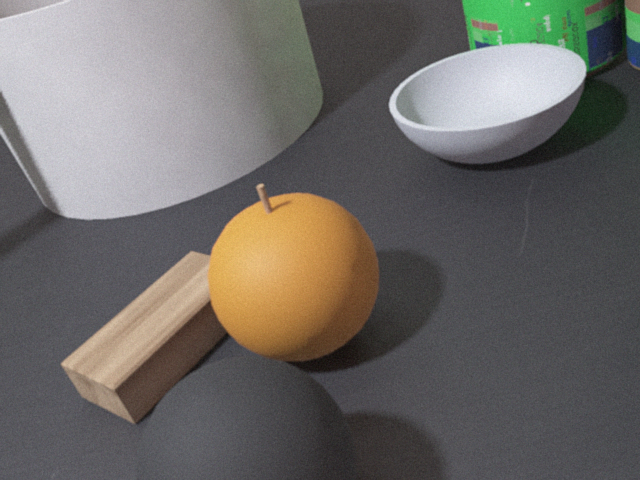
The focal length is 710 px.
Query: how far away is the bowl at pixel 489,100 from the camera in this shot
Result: Its depth is about 36.8 centimeters.
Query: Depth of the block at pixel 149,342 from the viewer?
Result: Roughly 25.8 centimeters from the viewpoint.
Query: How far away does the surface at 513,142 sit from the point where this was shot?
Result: It's about 30.4 centimeters away.
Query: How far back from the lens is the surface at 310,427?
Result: The depth is 16.9 centimeters.
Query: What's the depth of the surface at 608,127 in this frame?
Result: 33.0 centimeters, roughly.
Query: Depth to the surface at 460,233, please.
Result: Roughly 29.4 centimeters from the viewpoint.
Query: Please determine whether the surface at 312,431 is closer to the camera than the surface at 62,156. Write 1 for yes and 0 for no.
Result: 1
